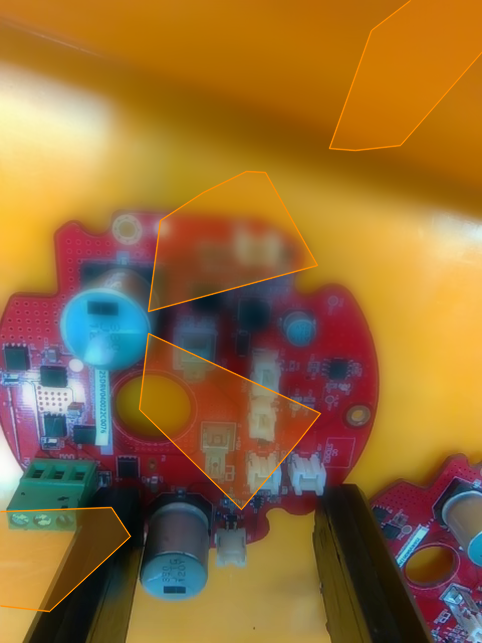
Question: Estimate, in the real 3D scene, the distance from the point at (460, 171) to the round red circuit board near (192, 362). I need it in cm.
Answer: 7.9 cm

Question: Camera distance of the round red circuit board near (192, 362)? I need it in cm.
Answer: 8.8 cm

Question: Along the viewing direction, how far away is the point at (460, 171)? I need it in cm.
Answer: 9.5 cm

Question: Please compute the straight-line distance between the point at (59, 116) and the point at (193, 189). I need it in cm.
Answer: 2.9 cm

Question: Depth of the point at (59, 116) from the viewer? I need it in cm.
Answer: 7.6 cm

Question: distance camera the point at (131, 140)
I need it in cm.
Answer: 8.0 cm

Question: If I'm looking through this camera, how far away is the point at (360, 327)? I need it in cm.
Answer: 8.9 cm

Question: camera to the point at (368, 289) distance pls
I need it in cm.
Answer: 10.2 cm

